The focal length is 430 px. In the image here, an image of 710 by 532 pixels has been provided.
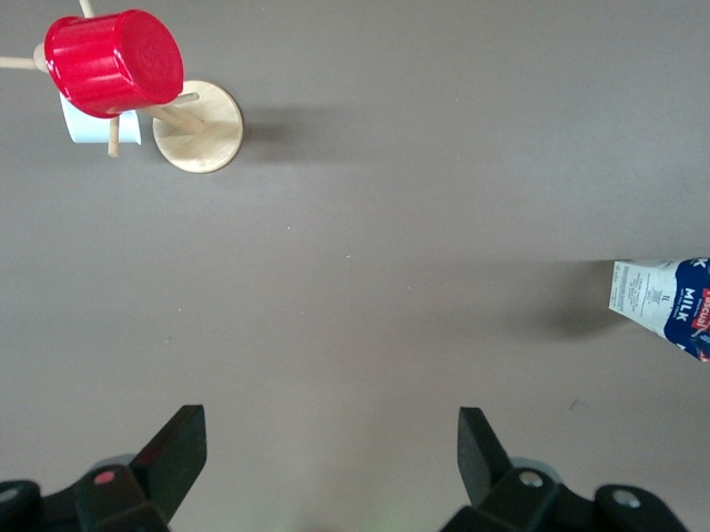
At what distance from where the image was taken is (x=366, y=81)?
587 millimetres

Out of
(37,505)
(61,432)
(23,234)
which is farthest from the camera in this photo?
(61,432)

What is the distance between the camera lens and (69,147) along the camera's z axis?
613 mm

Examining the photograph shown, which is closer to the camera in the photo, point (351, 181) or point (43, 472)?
point (351, 181)

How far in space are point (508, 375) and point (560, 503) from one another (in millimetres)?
582

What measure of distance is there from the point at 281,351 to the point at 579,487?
20.20 inches

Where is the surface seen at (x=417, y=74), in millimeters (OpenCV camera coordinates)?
(81, -268, 584)

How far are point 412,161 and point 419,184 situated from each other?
0.034 meters

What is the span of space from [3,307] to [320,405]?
506mm

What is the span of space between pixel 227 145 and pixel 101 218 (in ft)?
0.725

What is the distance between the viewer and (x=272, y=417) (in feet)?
2.191

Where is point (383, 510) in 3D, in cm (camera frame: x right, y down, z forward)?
(4.0, 38.6, 68.8)

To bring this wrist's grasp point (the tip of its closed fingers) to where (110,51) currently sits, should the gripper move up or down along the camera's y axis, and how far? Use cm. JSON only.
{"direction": "up", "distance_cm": 21.8}

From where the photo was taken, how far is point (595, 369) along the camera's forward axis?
25.16 inches

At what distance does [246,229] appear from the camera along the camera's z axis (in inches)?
24.55

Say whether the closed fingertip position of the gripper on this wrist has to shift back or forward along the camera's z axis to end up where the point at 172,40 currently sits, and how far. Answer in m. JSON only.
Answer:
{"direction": "forward", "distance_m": 0.174}

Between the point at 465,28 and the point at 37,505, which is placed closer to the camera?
the point at 37,505

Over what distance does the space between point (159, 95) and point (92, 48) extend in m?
0.050

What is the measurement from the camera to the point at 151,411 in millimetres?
673

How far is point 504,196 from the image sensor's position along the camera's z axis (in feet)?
1.986

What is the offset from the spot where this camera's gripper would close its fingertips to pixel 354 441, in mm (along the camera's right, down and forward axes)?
(4, 205, 506)

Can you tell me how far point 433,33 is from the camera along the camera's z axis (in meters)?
0.575

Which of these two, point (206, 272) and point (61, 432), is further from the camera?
point (61, 432)

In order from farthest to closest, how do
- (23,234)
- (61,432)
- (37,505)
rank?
1. (61,432)
2. (23,234)
3. (37,505)

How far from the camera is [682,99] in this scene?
57.8cm

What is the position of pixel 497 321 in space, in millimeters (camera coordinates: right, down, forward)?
(205, 75, 633)

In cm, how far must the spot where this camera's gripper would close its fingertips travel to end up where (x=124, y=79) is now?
29.6
